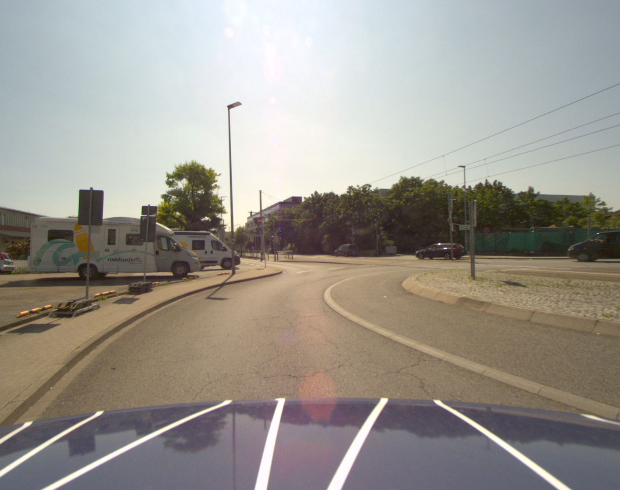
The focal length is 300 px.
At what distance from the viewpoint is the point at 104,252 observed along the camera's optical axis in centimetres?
1274

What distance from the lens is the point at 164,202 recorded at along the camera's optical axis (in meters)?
38.6

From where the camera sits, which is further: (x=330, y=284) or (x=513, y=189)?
(x=513, y=189)

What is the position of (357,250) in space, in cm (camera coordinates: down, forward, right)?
(77, 4137, 607)

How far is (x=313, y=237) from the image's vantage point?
2528 inches

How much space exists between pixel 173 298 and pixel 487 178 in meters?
59.2

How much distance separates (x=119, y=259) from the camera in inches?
496

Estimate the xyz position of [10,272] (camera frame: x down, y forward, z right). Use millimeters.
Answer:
(1885, 18801, -20521)

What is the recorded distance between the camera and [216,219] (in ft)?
139

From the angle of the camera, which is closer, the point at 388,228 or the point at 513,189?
the point at 388,228

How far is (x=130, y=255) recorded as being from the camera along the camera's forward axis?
12.7 metres

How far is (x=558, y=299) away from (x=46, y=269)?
16913 mm

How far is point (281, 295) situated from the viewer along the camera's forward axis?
10.3 m

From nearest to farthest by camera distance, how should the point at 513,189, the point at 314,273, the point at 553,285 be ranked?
the point at 553,285
the point at 314,273
the point at 513,189

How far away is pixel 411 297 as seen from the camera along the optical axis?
8.50 meters

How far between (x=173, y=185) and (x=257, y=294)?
115 feet

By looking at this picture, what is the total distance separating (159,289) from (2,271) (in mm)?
15453

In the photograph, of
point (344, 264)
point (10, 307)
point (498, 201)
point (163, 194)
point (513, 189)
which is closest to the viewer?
point (10, 307)

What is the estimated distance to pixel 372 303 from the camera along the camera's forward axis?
790 cm

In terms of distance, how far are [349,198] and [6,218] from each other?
48.6 meters

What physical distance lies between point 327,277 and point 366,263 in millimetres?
10230

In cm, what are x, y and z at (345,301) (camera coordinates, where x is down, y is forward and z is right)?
(152, 821, 90)

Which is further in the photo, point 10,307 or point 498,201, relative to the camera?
point 498,201
